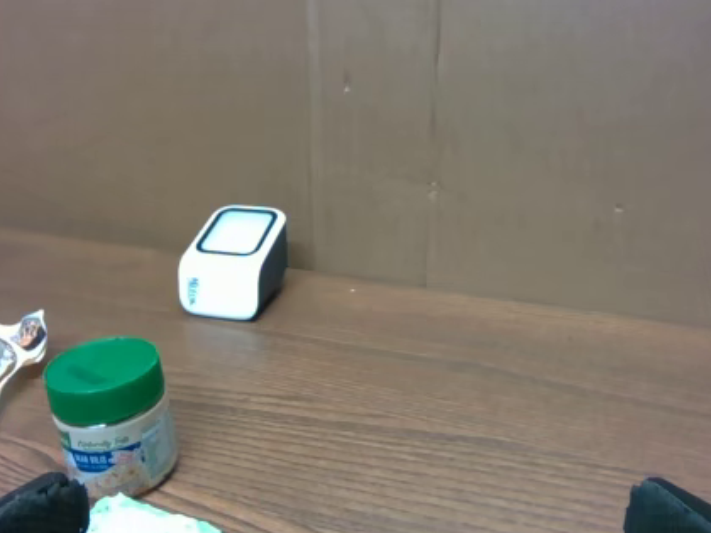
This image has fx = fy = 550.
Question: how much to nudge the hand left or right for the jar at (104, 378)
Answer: 6 in left.

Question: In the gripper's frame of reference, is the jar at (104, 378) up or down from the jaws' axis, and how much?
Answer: 4 in down.

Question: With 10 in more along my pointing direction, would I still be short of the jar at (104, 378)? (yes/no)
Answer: No.

